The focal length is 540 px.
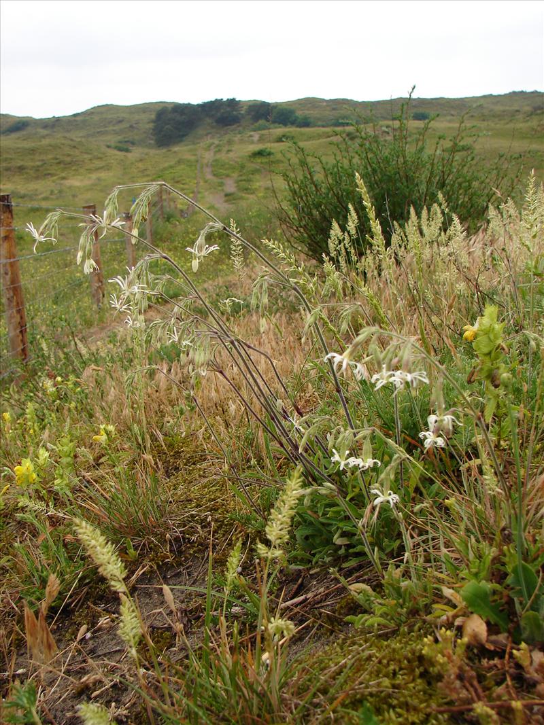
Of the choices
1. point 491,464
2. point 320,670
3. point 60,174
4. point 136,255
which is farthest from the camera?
point 60,174

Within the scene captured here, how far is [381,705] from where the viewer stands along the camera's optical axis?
1241mm

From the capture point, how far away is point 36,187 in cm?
3850

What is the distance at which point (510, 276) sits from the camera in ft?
8.99

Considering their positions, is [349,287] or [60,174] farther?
[60,174]

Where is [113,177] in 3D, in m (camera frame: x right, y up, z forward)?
(-11.95, 13.98, 40.53)

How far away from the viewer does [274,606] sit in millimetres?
1803

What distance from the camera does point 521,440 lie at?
73.2 inches

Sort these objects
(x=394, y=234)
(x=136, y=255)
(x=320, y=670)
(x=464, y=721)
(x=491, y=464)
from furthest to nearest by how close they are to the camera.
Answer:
(x=136, y=255) → (x=394, y=234) → (x=491, y=464) → (x=320, y=670) → (x=464, y=721)

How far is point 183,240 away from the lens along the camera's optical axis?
17266mm

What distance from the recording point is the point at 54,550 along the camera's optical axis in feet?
7.43

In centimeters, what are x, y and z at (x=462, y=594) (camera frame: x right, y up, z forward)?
(45, -55, 127)

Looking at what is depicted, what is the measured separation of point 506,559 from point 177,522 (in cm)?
149

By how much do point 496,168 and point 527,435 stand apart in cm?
676

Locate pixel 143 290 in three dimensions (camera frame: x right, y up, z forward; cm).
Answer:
(-41, 23, 173)

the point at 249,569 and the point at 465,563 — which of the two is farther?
the point at 249,569

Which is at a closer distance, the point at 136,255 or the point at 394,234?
the point at 394,234

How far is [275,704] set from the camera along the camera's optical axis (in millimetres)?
1234

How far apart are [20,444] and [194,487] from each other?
4.88ft

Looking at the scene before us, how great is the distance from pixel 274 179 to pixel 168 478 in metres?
29.4

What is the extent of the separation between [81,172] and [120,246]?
90.5 ft

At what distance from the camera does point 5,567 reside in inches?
98.0

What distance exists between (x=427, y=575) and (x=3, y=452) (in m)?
2.96
